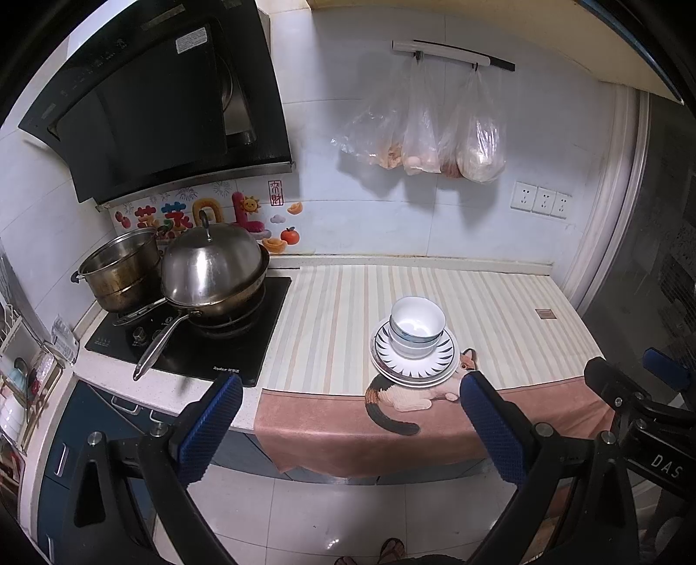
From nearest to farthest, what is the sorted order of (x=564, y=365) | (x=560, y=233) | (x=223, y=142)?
(x=223, y=142), (x=564, y=365), (x=560, y=233)

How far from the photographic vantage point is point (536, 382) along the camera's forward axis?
48.8 cm

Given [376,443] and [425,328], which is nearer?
[376,443]

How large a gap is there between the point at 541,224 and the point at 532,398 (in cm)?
57.9

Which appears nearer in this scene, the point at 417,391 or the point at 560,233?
the point at 417,391

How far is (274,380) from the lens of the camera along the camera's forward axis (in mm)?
525

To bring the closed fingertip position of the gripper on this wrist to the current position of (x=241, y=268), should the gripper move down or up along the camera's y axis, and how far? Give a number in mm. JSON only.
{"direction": "up", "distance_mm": 91}

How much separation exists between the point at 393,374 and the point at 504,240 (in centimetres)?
60.5

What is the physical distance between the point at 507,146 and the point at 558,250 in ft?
1.528

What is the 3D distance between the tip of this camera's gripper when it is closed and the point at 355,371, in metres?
0.434

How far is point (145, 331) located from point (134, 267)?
187 mm

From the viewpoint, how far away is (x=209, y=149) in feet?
1.376

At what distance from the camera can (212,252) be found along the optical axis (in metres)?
0.514

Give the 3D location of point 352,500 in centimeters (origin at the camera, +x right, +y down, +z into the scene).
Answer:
(1.8, 85.4, 85.9)

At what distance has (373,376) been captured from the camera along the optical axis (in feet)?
1.754

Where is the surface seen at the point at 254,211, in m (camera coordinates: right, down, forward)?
(-0.284, -0.249, 0.745)

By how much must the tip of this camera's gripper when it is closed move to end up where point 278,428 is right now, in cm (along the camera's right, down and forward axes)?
(-13.0, 21.5, 31.0)

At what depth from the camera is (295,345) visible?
0.603 meters

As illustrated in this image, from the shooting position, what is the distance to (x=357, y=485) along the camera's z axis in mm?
915

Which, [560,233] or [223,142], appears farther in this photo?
[560,233]

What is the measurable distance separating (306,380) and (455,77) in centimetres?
79.8

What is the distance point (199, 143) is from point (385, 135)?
40.6 cm

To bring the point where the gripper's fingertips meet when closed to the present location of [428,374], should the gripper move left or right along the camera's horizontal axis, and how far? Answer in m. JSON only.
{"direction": "right", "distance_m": 0.162}

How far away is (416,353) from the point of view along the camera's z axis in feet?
1.667

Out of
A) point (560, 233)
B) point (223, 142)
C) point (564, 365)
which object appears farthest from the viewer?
point (560, 233)

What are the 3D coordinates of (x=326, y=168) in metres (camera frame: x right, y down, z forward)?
(-0.058, -0.336, 0.658)

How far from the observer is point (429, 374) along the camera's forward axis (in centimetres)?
50.7
